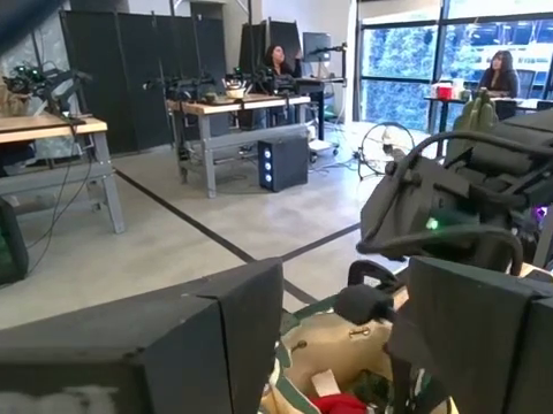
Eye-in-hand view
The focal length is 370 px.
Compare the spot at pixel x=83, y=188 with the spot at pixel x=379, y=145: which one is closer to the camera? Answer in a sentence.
The spot at pixel x=83, y=188 is closest.
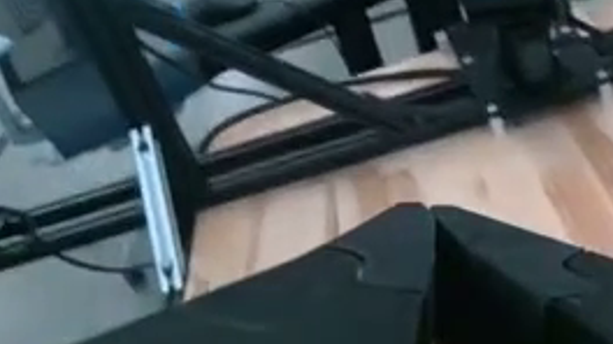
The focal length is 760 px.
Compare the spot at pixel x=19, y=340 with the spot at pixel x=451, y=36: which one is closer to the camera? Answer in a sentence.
The spot at pixel x=451, y=36 is closest.
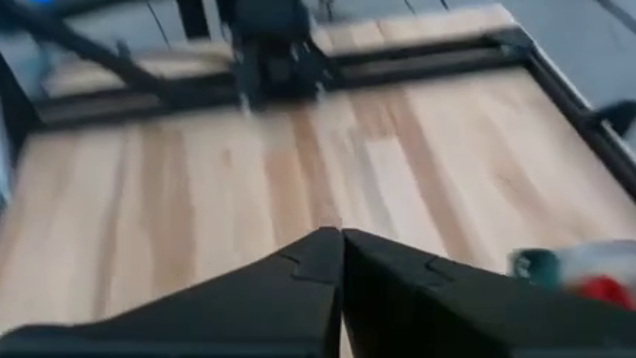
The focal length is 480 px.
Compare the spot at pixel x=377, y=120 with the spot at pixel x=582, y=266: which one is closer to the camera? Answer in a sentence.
The spot at pixel x=582, y=266 is closest.
